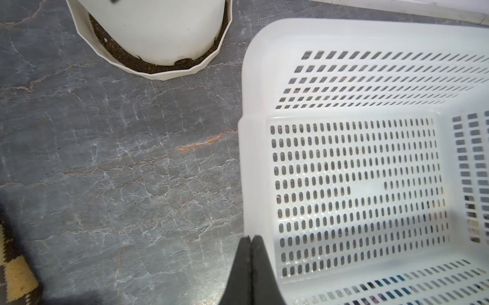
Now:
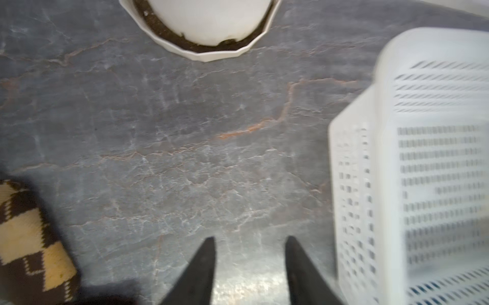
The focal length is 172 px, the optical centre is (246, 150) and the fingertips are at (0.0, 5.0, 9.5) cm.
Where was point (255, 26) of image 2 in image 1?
[210, 44]
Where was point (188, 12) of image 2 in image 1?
[133, 38]
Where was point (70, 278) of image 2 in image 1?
[30, 291]
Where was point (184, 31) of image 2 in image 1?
[139, 54]
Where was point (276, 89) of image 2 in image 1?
[234, 101]
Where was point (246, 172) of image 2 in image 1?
[206, 182]
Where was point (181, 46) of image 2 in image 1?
[137, 68]
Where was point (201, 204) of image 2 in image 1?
[162, 215]
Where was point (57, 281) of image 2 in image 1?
[18, 294]
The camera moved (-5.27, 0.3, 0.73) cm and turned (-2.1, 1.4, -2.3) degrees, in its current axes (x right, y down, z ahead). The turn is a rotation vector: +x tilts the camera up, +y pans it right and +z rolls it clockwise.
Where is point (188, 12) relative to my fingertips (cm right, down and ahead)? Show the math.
In image 1: (133, 38)
Lens distortion: small
With the camera's turn undone = (133, 38) rotated by (2.1, -1.4, 2.3) degrees = (129, 22)
Parallax in x = 129 - 188 = -59 px
Pixels from centre = 129 - 246 = -117 px
Depth = (focal length * move right - pixels from centre * move ahead) / parallax = (172 * (-5.27) - (-117) * 0.73) / (-59) = (-906.44 - (-85.41)) / (-59) = -821.03 / (-59) = 13.9 cm
Right of the camera ≈ -4.7 cm
Down from the camera ≈ -10.5 cm
From the fingertips = (right, down, depth) - fingertips = (-4.7, -10.5, 13.9) - (0.0, 5.0, 9.5) = (-4.7, -15.5, 4.4) cm
Would the fingertips close on that exact spot? no
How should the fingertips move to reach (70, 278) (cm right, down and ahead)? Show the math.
In image 1: (30, 291)
Lens distortion: small
With the camera's turn undone = (30, 291) rotated by (2.1, -1.4, 2.3) degrees = (20, 276)
Parallax in x = 20 - 70 = -50 px
Pixels from centre = 20 - 246 = -226 px
Depth = (focal length * move right - pixels from centre * move ahead) / parallax = (172 * (-5.27) - (-226) * 0.73) / (-50) = (-906.44 - (-164.98)) / (-50) = -741.46 / (-50) = 14.8 cm
Right of the camera ≈ -15.2 cm
Down from the camera ≈ 10.4 cm
From the fingertips = (right, down, depth) - fingertips = (-15.2, 10.4, 14.8) - (0.0, 5.0, 9.5) = (-15.2, 5.4, 5.3) cm
Would the fingertips close on that exact spot? no
